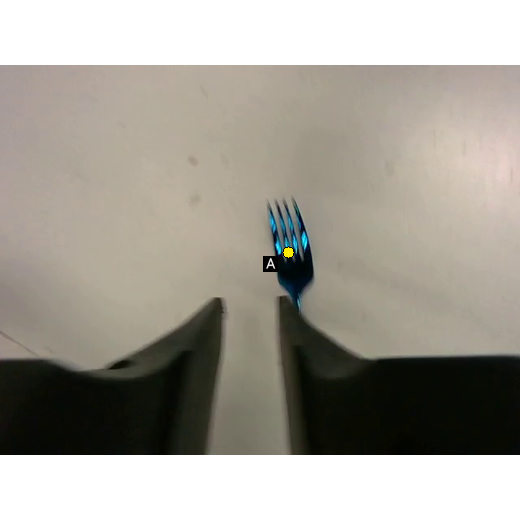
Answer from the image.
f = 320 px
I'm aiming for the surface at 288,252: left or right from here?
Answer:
Right, no doubt.
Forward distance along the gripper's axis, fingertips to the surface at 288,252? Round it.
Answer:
2 inches or so.
